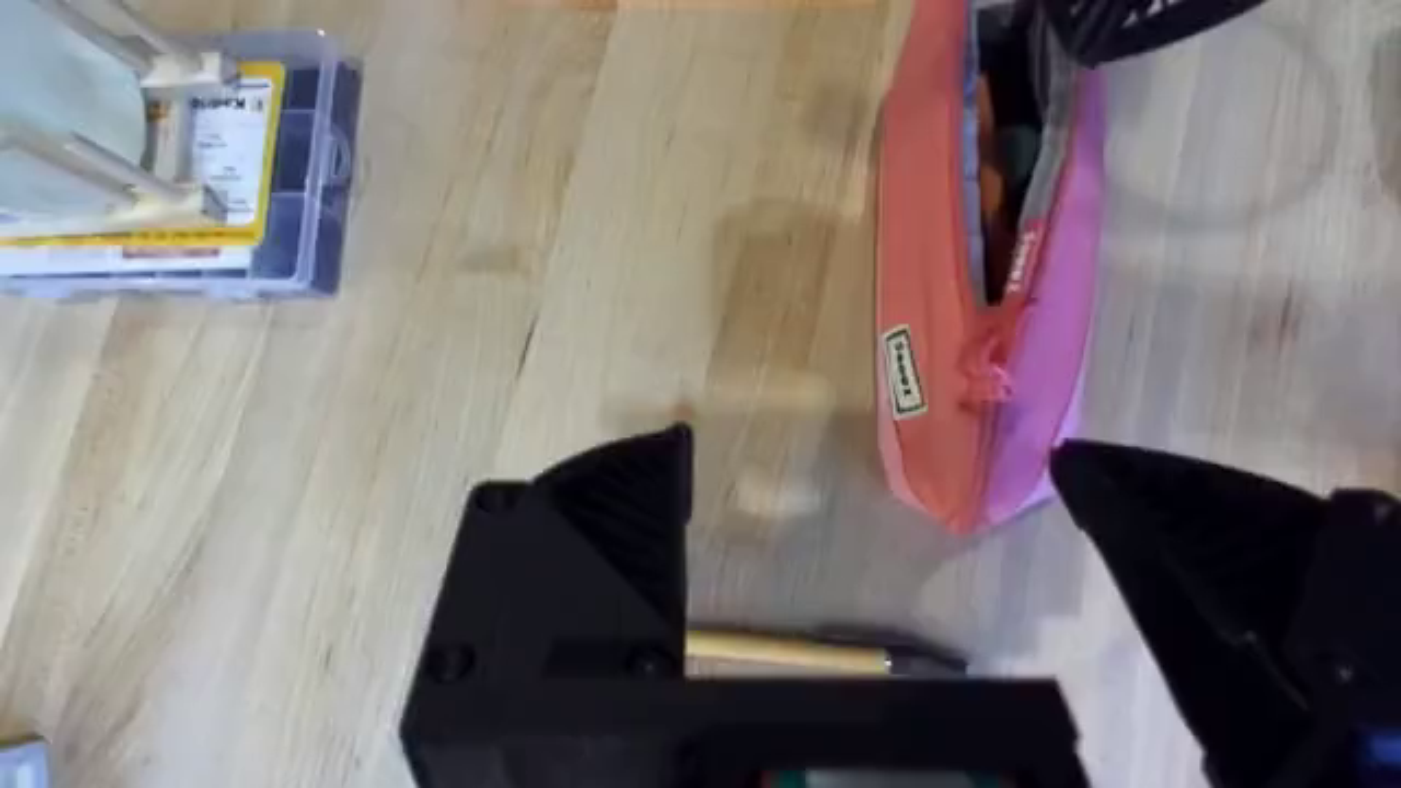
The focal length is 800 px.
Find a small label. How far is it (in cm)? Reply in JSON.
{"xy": [902, 375], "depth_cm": 31.3}
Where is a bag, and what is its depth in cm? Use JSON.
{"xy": [986, 281], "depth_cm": 28.4}
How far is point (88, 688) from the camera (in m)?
0.396
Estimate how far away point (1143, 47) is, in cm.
21.9
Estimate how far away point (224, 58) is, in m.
0.384
